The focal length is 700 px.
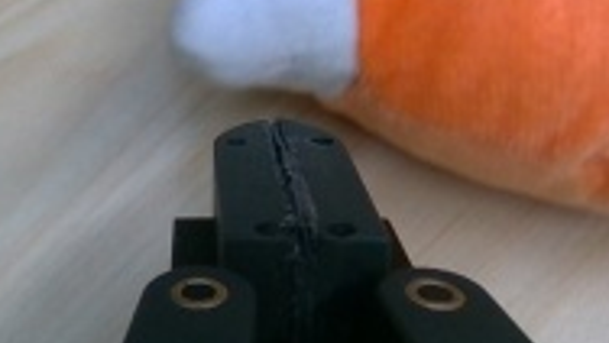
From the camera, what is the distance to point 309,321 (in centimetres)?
8.1

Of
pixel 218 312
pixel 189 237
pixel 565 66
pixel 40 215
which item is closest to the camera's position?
pixel 218 312

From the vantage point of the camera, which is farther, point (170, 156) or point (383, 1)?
point (170, 156)

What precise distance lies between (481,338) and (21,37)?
128 millimetres

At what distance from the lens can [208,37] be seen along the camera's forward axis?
0.394ft

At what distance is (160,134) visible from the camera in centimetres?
15.1

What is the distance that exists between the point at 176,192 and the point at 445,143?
0.055 meters

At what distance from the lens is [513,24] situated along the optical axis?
0.120 metres

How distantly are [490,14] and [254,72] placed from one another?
0.041 metres

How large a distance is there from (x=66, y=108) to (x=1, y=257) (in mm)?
36

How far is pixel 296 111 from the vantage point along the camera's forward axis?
0.159 m

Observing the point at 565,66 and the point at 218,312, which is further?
the point at 565,66

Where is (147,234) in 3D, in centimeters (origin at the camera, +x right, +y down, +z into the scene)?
(-3.3, 1.3, 14.2)

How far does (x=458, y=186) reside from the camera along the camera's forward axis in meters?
0.157

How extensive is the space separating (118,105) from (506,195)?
3.42 inches

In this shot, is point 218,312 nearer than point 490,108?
Yes

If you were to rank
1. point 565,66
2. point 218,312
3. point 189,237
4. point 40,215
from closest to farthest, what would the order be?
point 218,312
point 189,237
point 565,66
point 40,215

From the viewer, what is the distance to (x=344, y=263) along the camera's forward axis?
80 mm

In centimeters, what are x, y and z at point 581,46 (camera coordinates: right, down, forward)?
(4.4, -2.0, 11.9)

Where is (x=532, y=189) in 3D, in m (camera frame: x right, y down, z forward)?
(0.042, 0.003, 0.137)

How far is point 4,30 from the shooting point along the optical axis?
0.155 metres

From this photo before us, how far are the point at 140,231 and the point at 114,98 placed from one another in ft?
0.104

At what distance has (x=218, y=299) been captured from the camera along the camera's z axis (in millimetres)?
72
